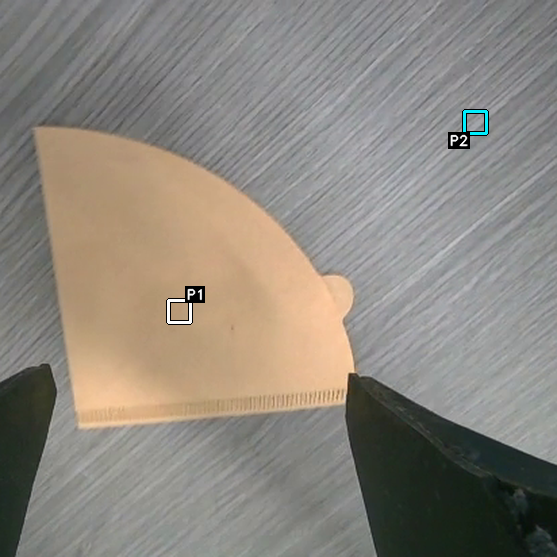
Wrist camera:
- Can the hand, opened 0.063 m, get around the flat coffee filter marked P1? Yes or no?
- No.
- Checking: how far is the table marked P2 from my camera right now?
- Around 0.184 m.
